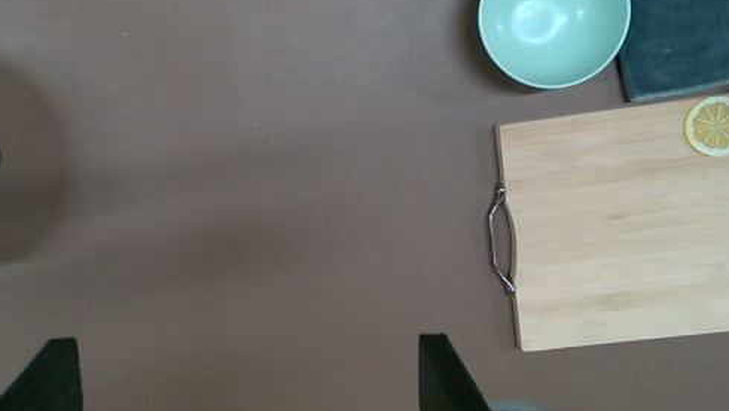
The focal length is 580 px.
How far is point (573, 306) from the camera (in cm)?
58.1
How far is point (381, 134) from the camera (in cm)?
58.6
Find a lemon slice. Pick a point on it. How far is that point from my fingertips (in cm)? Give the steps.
Where the fingertips would meet: pixel (251, 344), depth: about 16.4 cm
Lemon slice: pixel (717, 121), depth: about 55.1 cm
Ahead = object depth - fingertip depth = 55.1 - 16.4 = 38.7 cm
Right of the fingertips: about 42.5 cm
Down from the fingertips: about -7.3 cm
Straight-line distance = sqrt(ahead^2 + right^2 + down^2) = sqrt(38.7^2 + 42.5^2 + (-7.3)^2) = 57.9 cm
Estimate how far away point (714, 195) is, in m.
0.560
